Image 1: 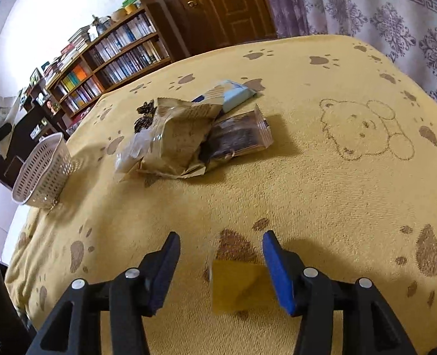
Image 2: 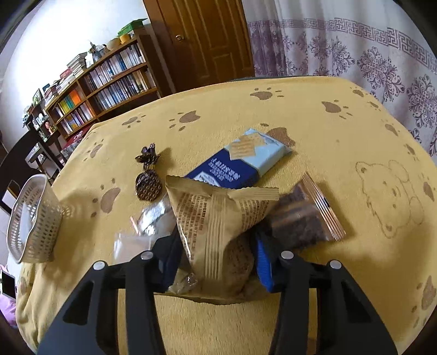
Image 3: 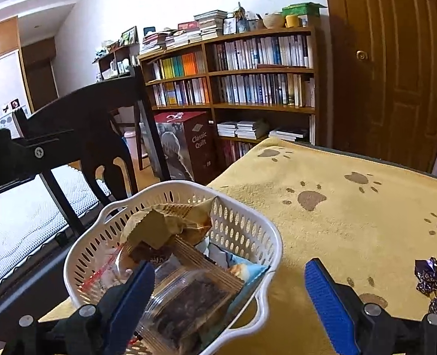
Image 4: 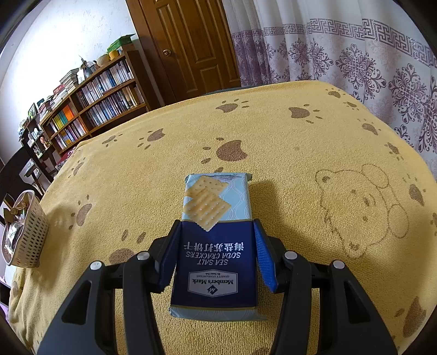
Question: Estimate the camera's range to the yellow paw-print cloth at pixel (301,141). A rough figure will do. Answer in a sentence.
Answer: The z-distance from the camera to the yellow paw-print cloth at pixel (301,141) is 7 in.

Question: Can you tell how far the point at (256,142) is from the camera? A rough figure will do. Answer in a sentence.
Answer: In camera coordinates, the point at (256,142) has a depth of 8 in.

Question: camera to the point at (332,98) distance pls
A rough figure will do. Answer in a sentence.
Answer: The estimated depth of the point at (332,98) from the camera is 10 in.

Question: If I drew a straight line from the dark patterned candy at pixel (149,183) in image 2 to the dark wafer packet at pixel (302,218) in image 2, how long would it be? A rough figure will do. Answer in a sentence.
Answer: The dark patterned candy at pixel (149,183) in image 2 and the dark wafer packet at pixel (302,218) in image 2 are 6 in apart.

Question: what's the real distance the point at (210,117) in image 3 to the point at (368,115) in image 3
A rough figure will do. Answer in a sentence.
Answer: From the point at (210,117) in image 3 to the point at (368,115) in image 3 it is 46 in.

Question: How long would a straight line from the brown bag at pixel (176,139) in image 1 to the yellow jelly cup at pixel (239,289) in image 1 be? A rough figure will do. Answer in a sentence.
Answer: The 3D distance between the brown bag at pixel (176,139) in image 1 and the yellow jelly cup at pixel (239,289) in image 1 comes to 5 in.

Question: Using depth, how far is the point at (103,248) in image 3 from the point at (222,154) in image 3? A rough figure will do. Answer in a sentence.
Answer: The vector from the point at (103,248) in image 3 to the point at (222,154) in image 3 has a length of 70 in.

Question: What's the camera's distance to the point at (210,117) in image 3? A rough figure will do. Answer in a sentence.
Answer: The distance from the camera to the point at (210,117) in image 3 is 72 in.

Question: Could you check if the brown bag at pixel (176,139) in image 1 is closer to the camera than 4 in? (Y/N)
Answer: N

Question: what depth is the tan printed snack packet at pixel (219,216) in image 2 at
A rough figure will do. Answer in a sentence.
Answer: The tan printed snack packet at pixel (219,216) in image 2 appears at a camera distance of 4 in.

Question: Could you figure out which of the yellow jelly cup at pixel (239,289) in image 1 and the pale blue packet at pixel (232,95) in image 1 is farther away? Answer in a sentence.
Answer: Looking at the yellow jelly cup at pixel (239,289) in image 1 and the pale blue packet at pixel (232,95) in image 1, the one further back is the pale blue packet.

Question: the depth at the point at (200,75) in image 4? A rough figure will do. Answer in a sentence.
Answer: The point at (200,75) in image 4 appears at a camera distance of 52 in.

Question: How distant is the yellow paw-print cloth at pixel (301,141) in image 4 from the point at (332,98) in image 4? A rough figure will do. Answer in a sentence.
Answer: Between the point at (332,98) in image 4 and the yellow paw-print cloth at pixel (301,141) in image 4, the distance is 7 in.

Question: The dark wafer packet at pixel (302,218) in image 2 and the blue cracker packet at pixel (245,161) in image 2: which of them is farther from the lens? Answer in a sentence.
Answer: Of the dark wafer packet at pixel (302,218) in image 2 and the blue cracker packet at pixel (245,161) in image 2, the one sitting further away is the blue cracker packet.

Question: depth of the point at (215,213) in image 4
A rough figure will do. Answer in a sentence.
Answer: The image puts the point at (215,213) in image 4 at a depth of 5 in.

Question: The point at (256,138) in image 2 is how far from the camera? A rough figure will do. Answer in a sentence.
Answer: The distance from the camera to the point at (256,138) in image 2 is 7 in.

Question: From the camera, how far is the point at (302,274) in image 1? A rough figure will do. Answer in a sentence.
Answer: The estimated depth of the point at (302,274) in image 1 from the camera is 3 in.

